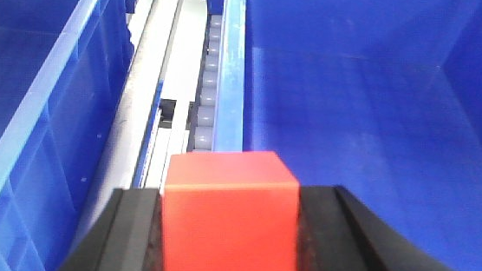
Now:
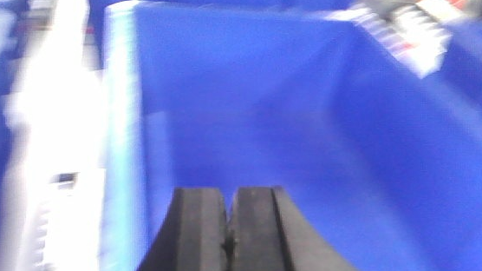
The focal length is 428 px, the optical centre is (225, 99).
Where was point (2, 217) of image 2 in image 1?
[111, 126]
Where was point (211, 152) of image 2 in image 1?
[311, 94]
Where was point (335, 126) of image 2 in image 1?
[455, 83]
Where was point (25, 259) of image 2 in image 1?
[129, 166]
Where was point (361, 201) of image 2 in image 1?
[474, 168]
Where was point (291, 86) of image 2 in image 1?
[410, 33]
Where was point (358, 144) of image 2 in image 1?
[480, 106]
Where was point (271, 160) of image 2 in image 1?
[376, 110]
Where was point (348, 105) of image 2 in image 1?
[475, 61]
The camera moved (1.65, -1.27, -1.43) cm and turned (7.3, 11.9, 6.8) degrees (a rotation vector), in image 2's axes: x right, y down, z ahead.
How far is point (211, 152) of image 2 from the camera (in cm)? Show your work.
Same point in image 1: (311, 94)
Lens distortion: small
With the camera's turn undone = (311, 94) rotated by (-7.3, -11.9, -6.8) degrees = (223, 144)
Shift in x = 223 - 211 = 12 px
Pixels from centre = 223 - 225 = -2 px
Depth = (focal length · move right - pixels from centre · move ahead) / shift = (428 · 1.65 - (-2) · (-1.43)) / 12 = (706.2 - 2.86) / 12 = 703.34 / 12 = 58.6 cm
